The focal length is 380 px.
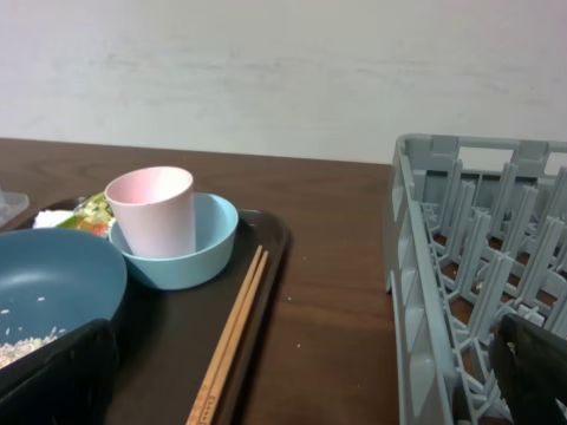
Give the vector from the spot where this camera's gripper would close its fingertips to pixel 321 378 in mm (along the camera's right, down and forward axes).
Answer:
(25, 86, 183)

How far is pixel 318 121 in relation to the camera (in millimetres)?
595

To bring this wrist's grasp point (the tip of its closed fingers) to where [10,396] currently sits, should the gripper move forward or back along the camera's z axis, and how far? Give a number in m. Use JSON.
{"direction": "back", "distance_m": 0.029}

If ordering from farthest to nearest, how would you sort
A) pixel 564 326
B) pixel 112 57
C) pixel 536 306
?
pixel 112 57
pixel 536 306
pixel 564 326

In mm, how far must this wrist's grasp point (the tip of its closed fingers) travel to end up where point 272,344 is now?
223

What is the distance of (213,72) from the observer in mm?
592

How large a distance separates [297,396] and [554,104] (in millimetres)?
521

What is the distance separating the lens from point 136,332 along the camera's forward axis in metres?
0.315

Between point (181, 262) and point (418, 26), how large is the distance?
43.2cm

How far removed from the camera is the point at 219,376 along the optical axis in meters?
0.275

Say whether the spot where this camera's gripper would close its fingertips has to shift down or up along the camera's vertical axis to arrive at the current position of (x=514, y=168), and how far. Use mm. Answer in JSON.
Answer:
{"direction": "up", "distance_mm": 82}

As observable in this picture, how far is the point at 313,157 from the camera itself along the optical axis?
62.8cm

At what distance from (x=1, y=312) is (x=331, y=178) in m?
0.411

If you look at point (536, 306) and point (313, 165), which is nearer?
point (536, 306)

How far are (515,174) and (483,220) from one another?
0.494 feet

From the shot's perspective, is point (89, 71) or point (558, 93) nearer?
point (558, 93)

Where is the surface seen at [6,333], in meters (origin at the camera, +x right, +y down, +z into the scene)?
(-0.222, 0.097, 0.314)

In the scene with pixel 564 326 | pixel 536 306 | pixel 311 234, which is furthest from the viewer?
pixel 311 234

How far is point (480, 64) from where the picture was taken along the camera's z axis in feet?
1.671

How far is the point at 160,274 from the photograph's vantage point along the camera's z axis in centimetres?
34.3

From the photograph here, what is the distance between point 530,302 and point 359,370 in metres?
0.163

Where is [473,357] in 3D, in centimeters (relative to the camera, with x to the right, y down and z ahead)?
(14.0, 10.7, 27.6)

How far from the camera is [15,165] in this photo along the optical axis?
2.023 ft

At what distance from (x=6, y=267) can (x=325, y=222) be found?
0.321 m

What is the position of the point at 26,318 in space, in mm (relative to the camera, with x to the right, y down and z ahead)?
(-216, 89, 328)

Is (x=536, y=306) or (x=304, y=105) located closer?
(x=536, y=306)

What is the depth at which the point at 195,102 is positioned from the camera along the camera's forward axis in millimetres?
622
